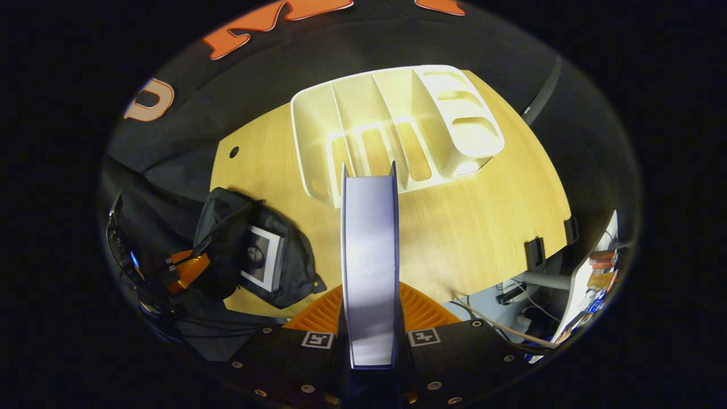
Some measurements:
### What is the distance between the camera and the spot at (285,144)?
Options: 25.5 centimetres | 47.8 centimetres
47.8 centimetres

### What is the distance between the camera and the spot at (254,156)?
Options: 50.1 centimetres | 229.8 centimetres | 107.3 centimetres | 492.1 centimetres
50.1 centimetres

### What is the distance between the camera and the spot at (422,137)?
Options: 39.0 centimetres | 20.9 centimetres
39.0 centimetres

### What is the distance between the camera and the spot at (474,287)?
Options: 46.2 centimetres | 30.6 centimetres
30.6 centimetres

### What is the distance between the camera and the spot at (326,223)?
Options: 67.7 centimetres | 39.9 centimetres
39.9 centimetres

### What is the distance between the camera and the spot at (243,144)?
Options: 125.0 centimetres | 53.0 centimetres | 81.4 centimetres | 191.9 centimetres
53.0 centimetres

